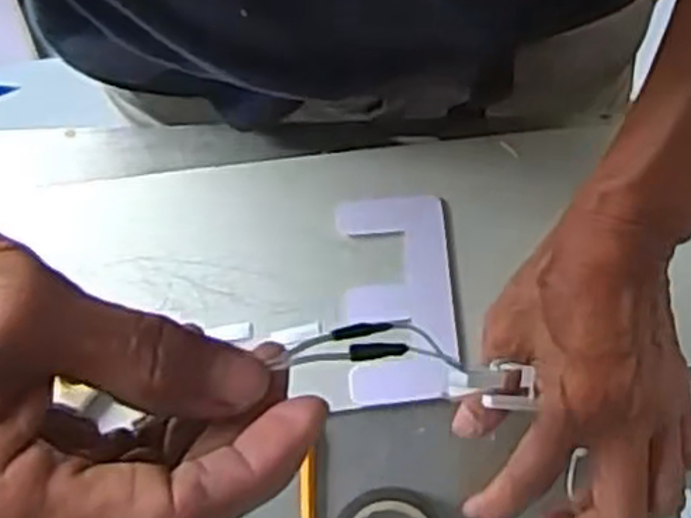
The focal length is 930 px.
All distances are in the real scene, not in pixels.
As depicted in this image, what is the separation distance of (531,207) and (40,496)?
33.6 centimetres

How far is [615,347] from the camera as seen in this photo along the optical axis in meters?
0.381

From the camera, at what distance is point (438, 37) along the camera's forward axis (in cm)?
36.6

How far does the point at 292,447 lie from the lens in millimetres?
231

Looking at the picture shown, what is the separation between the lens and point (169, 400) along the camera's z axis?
238 mm

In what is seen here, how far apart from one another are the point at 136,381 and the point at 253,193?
0.292m

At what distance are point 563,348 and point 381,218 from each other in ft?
0.490

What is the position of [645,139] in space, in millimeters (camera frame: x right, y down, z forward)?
(127, -51, 381)

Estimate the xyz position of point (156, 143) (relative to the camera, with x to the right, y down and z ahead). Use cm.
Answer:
(-10.4, -6.5, 53.1)

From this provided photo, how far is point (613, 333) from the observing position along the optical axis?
0.382 m

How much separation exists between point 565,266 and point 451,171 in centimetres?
12.6

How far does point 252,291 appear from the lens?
1.644ft

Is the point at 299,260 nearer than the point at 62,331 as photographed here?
No

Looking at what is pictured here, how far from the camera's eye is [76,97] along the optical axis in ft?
4.335

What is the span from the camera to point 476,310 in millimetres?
487

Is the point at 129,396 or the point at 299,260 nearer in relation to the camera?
the point at 129,396

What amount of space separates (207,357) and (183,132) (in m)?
0.307

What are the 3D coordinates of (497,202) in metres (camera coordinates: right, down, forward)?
(0.083, -0.031, 0.496)

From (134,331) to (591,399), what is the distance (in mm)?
212

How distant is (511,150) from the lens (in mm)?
503
